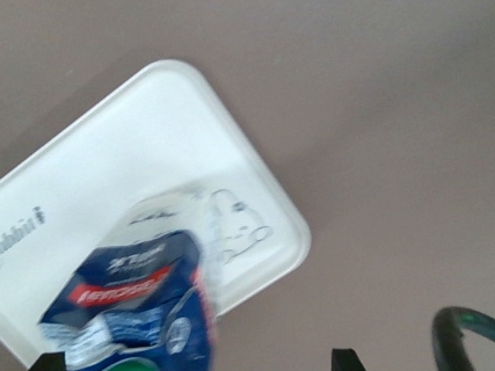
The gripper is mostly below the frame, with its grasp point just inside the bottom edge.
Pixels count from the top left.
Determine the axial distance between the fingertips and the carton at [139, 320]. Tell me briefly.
4.8 centimetres forward.
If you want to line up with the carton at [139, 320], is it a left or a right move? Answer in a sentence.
That's left.
